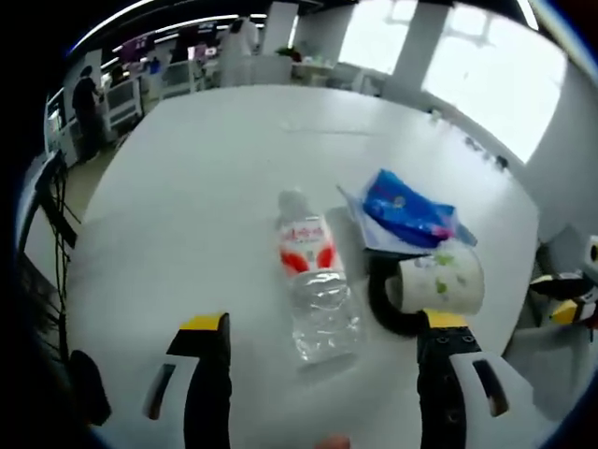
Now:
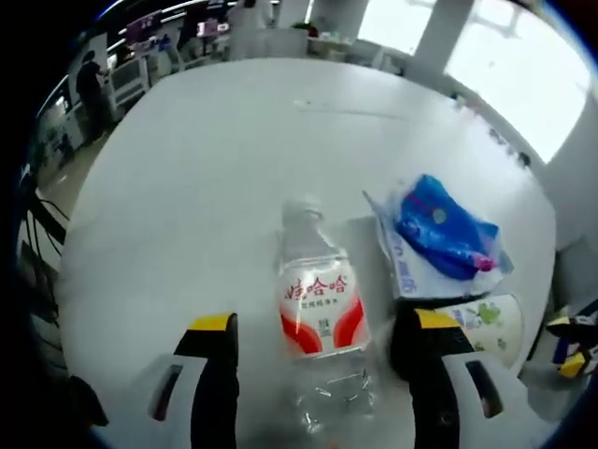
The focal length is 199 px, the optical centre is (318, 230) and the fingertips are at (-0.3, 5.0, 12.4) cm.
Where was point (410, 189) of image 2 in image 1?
[373, 181]
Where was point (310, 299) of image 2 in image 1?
[300, 239]
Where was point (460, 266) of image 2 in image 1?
[422, 236]
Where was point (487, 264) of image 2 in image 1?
[444, 233]
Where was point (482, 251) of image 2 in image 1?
[440, 224]
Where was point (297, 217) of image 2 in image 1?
[289, 200]
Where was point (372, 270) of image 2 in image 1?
[348, 241]
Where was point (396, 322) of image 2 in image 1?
[370, 278]
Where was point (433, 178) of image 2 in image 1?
[389, 171]
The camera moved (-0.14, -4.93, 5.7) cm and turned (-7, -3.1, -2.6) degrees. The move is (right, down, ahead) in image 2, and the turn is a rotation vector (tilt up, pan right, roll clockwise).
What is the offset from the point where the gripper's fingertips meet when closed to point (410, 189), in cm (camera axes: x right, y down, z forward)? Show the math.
Same point in image 1: (373, 181)
Lens distortion: small
Corrected for the turn = (373, 181) rotated by (7, 3.1, 2.6) degrees = (390, 156)
Disparity in y = 156 - 189 = -33 px
Pixels from centre = 156 - 230 = -74 px
Depth = (focal length × move down - pixels from centre × move ahead) / disparity = (199 × (-4.93) - (-74) × 5.7) / (-33) = (-981.07 - (-421.8)) / (-33) = -559.27 / (-33) = 16.9 cm
Right of the camera ≈ 8.6 cm
Down from the camera ≈ -3.8 cm
Offset = (right, down, depth) - fingertips = (8.6, -3.8, 16.9) - (-0.3, 5.0, 12.4) = (8.9, -8.8, 4.5) cm
Between the fingers? no
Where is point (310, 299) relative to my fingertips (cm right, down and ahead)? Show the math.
Same point in image 1: (300, 239)
Lens distortion: small
Corrected for the turn = (300, 239) rotated by (7, 3.1, 2.6) degrees = (311, 214)
Disparity in y = 214 - 299 = -85 px
Pixels from centre = 214 - 230 = -16 px
Depth = (focal length × move down - pixels from centre × move ahead) / disparity = (199 × (-4.93) - (-16) × 5.7) / (-85) = (-981.07 - (-91.2)) / (-85) = -889.87 / (-85) = 10.5 cm
Right of the camera ≈ -0.4 cm
Down from the camera ≈ 3.8 cm
Offset = (right, down, depth) - fingertips = (-0.4, 3.8, 10.5) - (-0.3, 5.0, 12.4) = (-0.1, -1.2, -1.9) cm
Between the fingers? maybe
